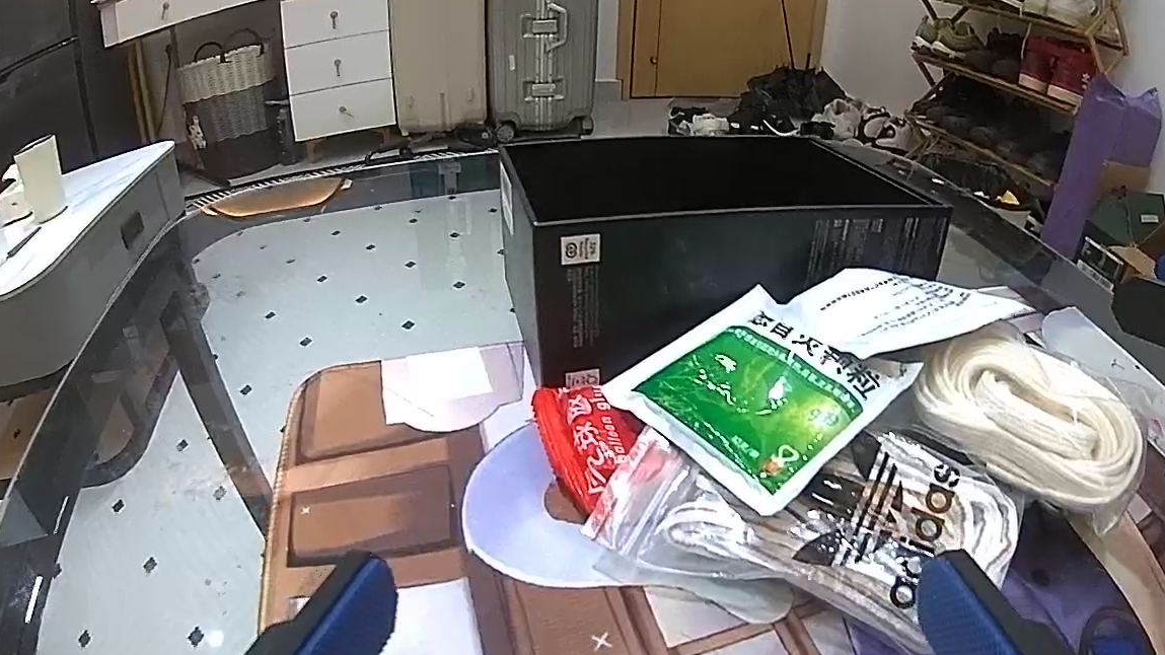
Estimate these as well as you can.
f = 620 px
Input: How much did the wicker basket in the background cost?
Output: The photo does not show what the basket cost.
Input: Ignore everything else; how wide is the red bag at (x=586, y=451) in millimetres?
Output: About 27 millimetres across.
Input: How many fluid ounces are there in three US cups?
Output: There are 24 US fluid ounces in three US cups.
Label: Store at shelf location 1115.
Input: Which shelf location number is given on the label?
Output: Shelf location 1115.
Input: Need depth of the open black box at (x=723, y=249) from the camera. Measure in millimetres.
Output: It's roughly 212 millimetres from the lens.
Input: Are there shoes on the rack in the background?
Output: Yes, there are.
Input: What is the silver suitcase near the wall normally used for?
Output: Carrying belongings while travelling.
